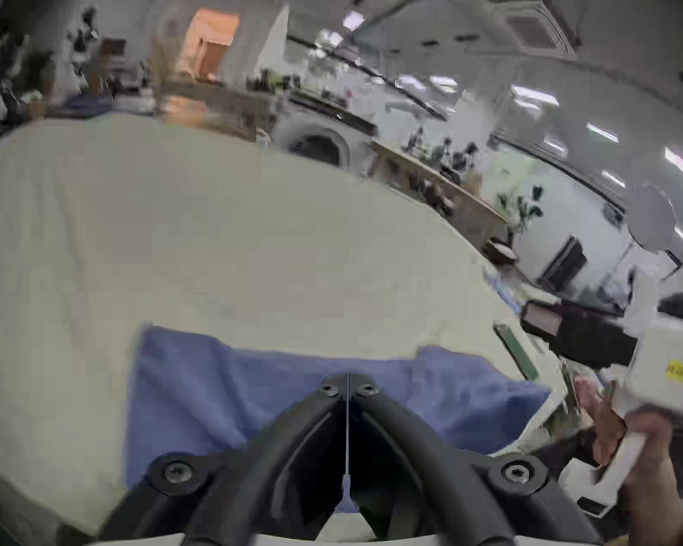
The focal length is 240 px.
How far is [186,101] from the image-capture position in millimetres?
1022

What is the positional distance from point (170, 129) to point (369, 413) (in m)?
1.11

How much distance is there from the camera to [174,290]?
229mm

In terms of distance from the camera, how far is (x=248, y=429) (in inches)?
6.35

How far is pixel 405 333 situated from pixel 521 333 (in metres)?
0.47

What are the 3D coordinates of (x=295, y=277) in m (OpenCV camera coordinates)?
(-0.067, 0.007, 0.346)

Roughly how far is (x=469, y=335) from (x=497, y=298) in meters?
0.36

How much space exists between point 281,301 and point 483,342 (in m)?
0.40

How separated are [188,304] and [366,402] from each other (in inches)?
8.71

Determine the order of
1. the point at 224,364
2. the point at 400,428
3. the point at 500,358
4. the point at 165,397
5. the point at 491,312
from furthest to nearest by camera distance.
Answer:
1. the point at 491,312
2. the point at 500,358
3. the point at 224,364
4. the point at 165,397
5. the point at 400,428

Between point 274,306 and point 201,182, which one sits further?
point 201,182

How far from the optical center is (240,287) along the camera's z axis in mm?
284

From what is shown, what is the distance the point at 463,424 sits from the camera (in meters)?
0.23

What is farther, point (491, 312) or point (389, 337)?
point (491, 312)

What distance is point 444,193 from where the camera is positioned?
171.4 cm

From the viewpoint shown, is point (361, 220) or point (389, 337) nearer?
point (389, 337)

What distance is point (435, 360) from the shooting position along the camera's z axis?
1.054 feet

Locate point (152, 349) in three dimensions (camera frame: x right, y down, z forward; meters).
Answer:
(-0.167, 0.069, 0.166)

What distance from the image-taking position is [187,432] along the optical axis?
0.14 m

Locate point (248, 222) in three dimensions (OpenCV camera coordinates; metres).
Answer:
(-0.167, -0.090, 0.407)

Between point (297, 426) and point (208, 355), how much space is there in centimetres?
15.5

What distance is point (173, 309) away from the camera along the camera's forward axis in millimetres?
212

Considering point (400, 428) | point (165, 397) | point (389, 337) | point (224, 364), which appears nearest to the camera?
point (400, 428)
